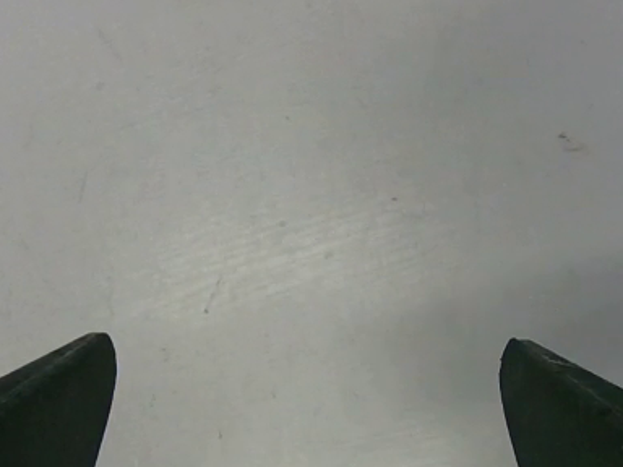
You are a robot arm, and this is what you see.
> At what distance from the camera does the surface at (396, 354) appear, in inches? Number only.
12.9
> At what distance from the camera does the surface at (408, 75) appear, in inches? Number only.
13.2
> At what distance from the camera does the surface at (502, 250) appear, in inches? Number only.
12.6
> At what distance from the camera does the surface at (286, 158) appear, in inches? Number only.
13.6
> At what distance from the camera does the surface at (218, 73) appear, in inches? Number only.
14.1
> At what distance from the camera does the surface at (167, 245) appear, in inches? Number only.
14.1
